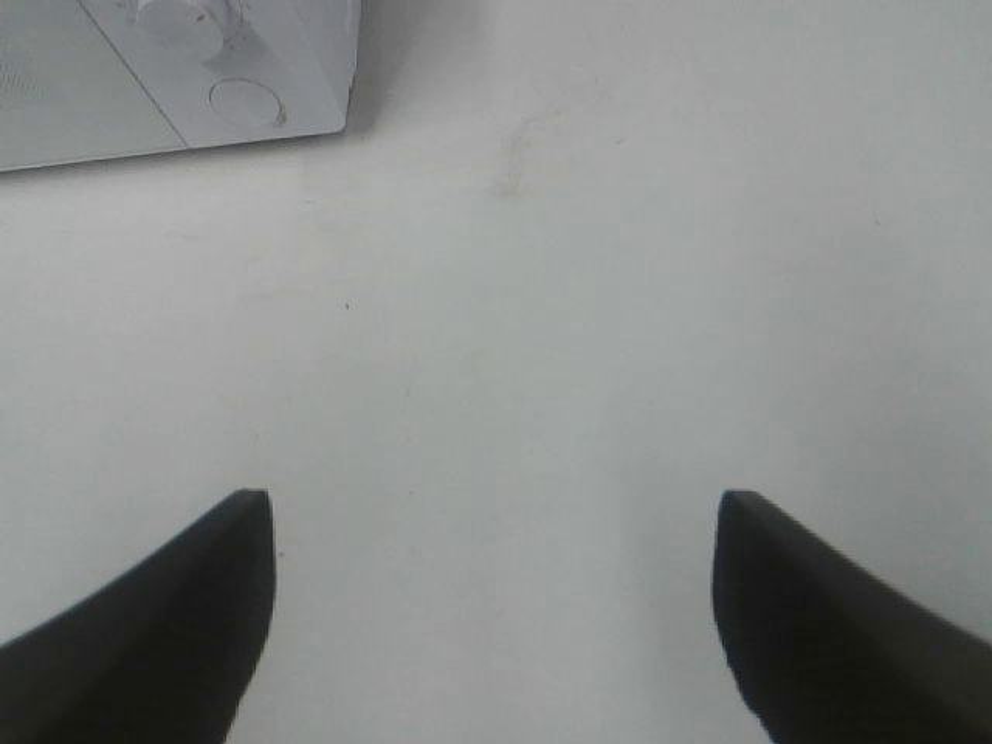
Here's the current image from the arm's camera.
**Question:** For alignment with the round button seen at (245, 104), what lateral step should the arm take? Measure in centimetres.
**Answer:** Left by 12.5 cm

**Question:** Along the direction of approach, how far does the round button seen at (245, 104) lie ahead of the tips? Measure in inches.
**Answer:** Roughly 13.0 in

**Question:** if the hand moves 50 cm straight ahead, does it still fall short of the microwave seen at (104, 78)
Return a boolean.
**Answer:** False

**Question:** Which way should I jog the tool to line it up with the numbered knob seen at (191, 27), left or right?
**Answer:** Left

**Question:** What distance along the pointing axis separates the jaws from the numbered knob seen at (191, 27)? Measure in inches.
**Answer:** Roughly 10.8 in

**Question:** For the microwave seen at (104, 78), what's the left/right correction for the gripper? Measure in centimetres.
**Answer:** Left by 19.1 cm

